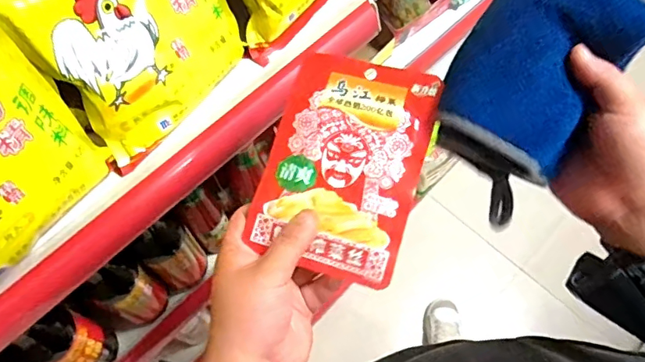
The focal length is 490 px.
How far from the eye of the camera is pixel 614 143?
0.32 metres

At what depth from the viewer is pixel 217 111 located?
46.5 centimetres

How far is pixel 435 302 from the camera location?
1.44 m

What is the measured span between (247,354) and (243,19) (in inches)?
12.18

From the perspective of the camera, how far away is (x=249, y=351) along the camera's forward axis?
1.023ft

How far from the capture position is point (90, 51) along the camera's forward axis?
0.38 metres

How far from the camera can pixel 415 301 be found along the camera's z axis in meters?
1.50

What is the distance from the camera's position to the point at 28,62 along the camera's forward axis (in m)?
0.35

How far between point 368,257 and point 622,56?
0.22m

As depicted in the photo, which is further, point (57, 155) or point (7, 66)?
point (57, 155)

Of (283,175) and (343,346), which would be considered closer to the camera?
(283,175)

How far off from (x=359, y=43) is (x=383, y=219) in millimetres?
247

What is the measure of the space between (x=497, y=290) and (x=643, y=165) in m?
1.27

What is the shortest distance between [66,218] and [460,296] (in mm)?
1305

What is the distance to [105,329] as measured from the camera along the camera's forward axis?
2.089 ft

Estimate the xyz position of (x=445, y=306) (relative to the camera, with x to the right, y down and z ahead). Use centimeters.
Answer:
(34.5, 35.3, 138.5)

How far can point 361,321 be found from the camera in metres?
1.47

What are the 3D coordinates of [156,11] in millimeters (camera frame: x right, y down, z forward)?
(-132, -135, 394)

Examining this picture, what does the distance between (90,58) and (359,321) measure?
4.071ft

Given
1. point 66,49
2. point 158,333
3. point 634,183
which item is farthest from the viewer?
point 158,333

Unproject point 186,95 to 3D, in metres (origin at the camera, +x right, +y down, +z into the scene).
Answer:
(-0.119, -0.075, 0.433)

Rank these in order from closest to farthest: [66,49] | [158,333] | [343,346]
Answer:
[66,49] → [158,333] → [343,346]

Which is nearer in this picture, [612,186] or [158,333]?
[612,186]
